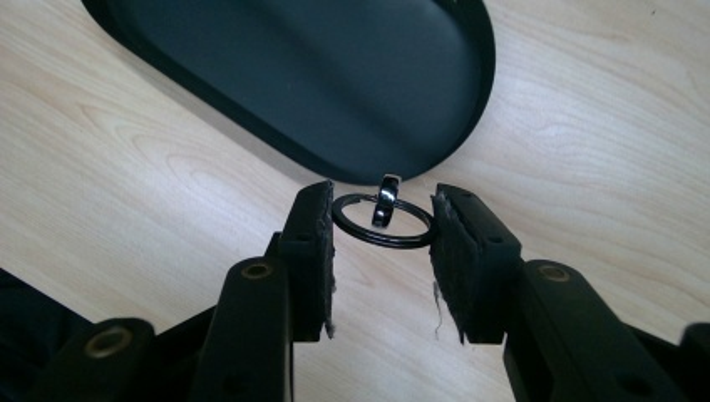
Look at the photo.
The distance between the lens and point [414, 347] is 26 cm.
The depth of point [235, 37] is 26 cm.
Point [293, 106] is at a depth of 25 cm.
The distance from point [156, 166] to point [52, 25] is 13 cm.
